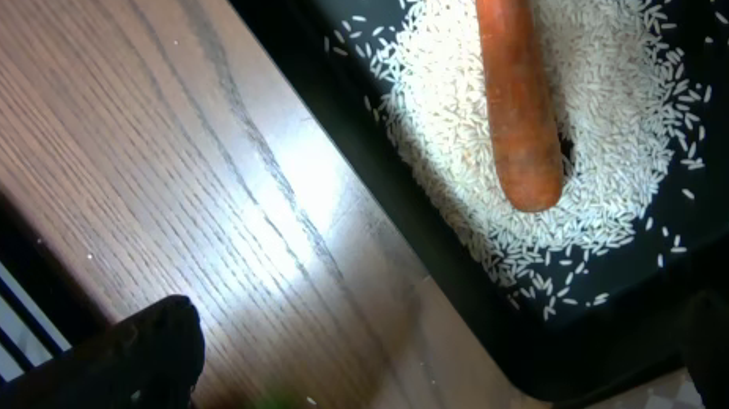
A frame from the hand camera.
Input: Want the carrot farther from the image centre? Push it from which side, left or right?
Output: Left
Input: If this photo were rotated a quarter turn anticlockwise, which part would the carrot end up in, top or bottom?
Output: Top
